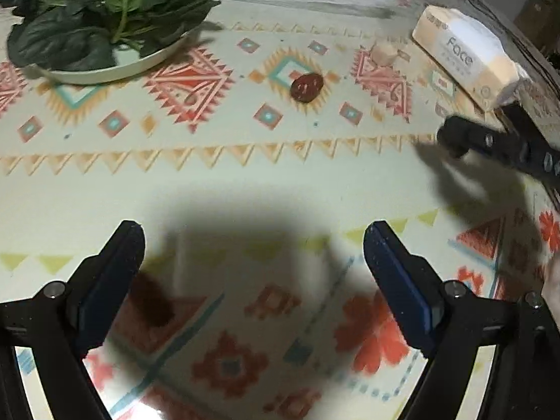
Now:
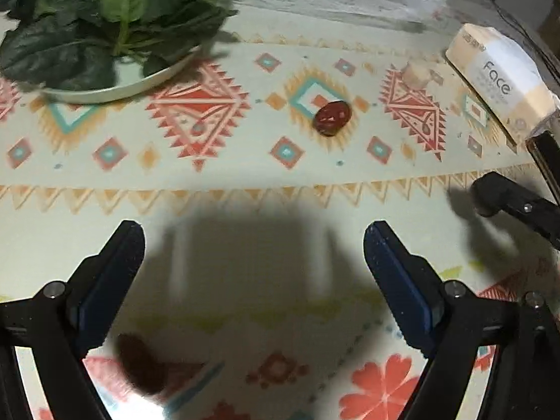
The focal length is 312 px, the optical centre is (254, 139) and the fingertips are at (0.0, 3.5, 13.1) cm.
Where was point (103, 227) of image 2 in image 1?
[110, 185]
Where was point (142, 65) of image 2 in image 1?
[138, 51]
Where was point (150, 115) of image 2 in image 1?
[147, 91]
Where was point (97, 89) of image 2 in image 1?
[101, 69]
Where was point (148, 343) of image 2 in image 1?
[154, 280]
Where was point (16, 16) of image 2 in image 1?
[20, 12]
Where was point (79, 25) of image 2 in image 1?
[84, 14]
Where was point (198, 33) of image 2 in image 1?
[188, 20]
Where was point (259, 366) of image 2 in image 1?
[255, 299]
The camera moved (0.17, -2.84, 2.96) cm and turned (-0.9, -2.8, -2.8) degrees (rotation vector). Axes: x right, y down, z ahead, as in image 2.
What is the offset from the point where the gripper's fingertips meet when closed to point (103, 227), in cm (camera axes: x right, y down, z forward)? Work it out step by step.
In image 1: (110, 185)
Lens distortion: too large to triangulate
Estimated depth ~ 15.3 cm
Right of the camera ~ -8.4 cm
Down from the camera ~ 4.9 cm
Offset = (right, down, depth) - fingertips = (-8.4, 4.9, 15.3) - (0.0, 3.5, 13.1) = (-8.4, 1.4, 2.2) cm
Would the fingertips close on that exact spot? no
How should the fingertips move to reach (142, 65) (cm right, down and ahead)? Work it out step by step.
In image 1: (138, 51)
Lens distortion: too large to triangulate
Estimated depth ~ 19.7 cm
Right of the camera ~ -7.6 cm
Down from the camera ~ -5.0 cm
Offset = (right, down, depth) - fingertips = (-7.6, -5.0, 19.7) - (0.0, 3.5, 13.1) = (-7.6, -8.5, 6.6) cm
Would the fingertips close on that exact spot? no
